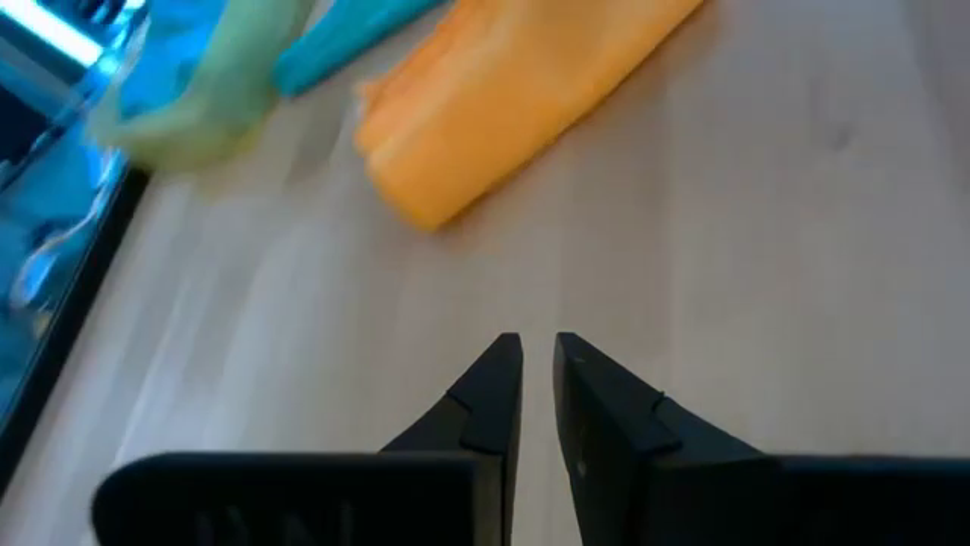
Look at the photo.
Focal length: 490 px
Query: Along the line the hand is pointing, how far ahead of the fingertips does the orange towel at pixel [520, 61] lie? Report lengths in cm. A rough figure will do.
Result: 16 centimetres
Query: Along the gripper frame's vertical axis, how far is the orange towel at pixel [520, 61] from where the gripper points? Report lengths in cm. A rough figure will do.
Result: 7 centimetres up
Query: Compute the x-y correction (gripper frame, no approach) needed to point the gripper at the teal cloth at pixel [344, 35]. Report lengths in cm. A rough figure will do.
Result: 13 centimetres left, 11 centimetres up
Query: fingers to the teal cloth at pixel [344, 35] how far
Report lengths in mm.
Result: 385 millimetres
